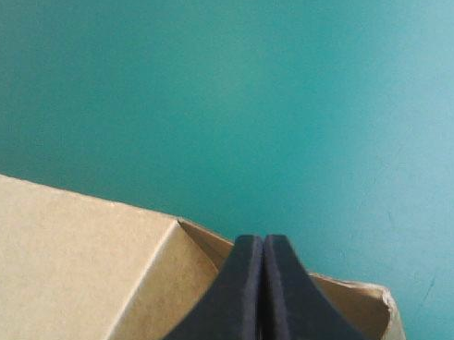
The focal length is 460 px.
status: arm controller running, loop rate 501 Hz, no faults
Prompt: Moving forward 4.2 cm along where it's aimed, does the hand stay short of the box at (55,271)? Reply YES or NO.
Response: YES

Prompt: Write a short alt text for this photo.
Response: Gripper over cardboard box on teal surface

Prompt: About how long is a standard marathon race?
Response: A standard marathon is about 42.2 kilometres long.

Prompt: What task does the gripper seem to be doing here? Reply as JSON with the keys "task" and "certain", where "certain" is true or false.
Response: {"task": "reaching toward or into an open cardboard box", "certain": false}

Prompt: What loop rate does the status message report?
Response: The reported loop rate is 501 Hz.

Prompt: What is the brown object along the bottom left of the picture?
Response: An open cardboard box

